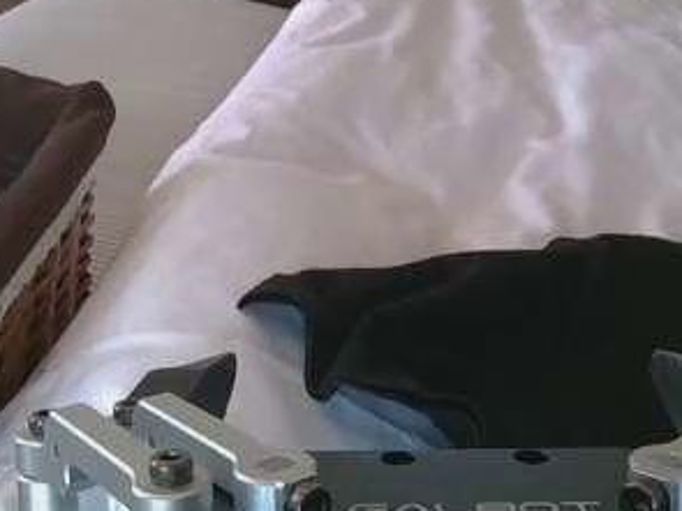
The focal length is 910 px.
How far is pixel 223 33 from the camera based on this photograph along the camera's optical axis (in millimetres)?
1373

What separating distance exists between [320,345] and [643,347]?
6.56 inches

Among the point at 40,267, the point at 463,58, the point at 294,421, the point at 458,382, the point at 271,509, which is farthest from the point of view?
the point at 463,58

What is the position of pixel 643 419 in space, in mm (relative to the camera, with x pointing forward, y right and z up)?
(375, 124, -67)

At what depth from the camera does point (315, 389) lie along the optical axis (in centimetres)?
33.8

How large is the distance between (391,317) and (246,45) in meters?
1.03

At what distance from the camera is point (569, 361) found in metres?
0.41

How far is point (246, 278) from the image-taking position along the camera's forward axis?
0.38m

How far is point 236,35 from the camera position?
137.3cm

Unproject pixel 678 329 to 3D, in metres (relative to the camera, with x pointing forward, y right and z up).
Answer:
(0.444, 0.166, -0.036)

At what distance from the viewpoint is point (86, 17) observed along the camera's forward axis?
4.371 ft

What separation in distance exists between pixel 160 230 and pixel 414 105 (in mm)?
296

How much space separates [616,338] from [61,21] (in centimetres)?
107.9

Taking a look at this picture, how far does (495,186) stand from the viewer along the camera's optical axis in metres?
0.60

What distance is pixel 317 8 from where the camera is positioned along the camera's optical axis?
88.5 centimetres

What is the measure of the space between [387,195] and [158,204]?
0.14 metres

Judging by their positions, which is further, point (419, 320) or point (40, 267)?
point (40, 267)

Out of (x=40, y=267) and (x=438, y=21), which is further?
(x=438, y=21)

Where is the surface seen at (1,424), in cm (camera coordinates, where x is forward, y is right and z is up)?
(35.2, -12.5, -6.2)

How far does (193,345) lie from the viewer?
0.34 metres

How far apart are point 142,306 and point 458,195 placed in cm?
27.1

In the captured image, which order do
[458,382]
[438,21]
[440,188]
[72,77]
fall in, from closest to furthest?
[458,382]
[440,188]
[438,21]
[72,77]
